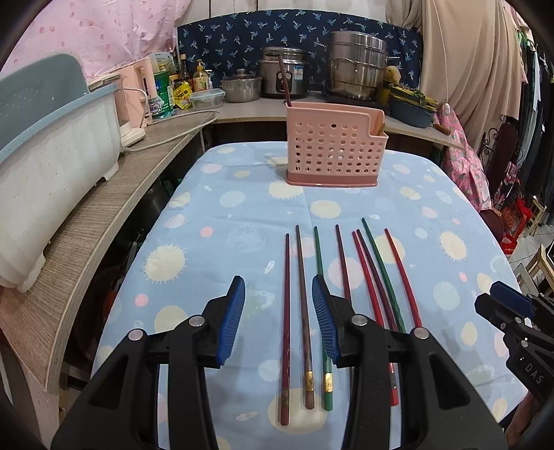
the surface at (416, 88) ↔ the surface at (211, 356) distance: 141.2 cm
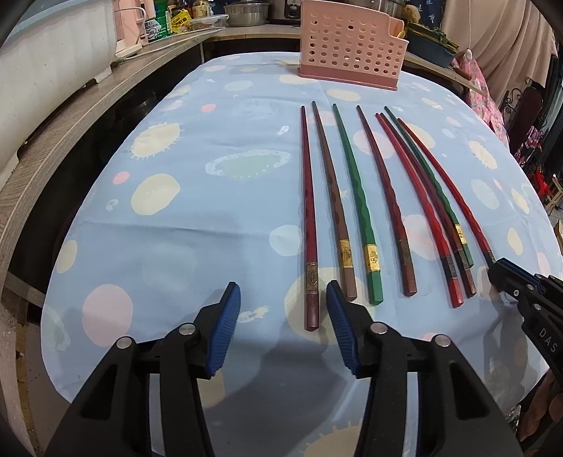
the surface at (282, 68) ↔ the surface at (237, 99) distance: 16.1 cm
